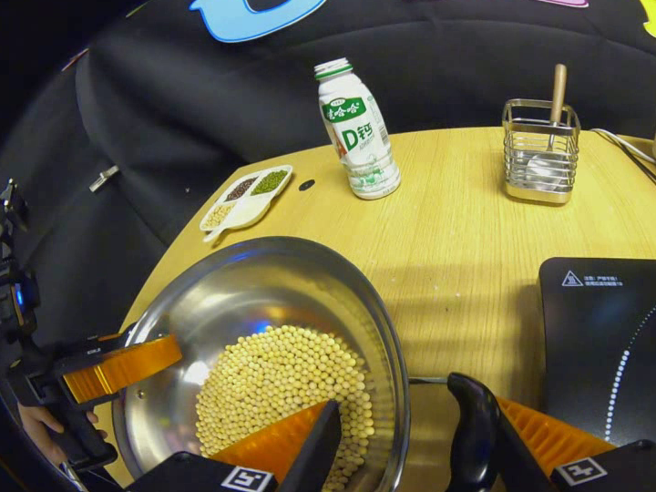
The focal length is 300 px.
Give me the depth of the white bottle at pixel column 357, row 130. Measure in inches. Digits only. 12
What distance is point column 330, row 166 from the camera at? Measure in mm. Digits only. 489
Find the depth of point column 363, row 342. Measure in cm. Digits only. 18
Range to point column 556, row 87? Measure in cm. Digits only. 21
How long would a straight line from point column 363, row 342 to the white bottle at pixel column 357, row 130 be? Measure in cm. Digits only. 24
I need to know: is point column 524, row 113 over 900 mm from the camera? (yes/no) No
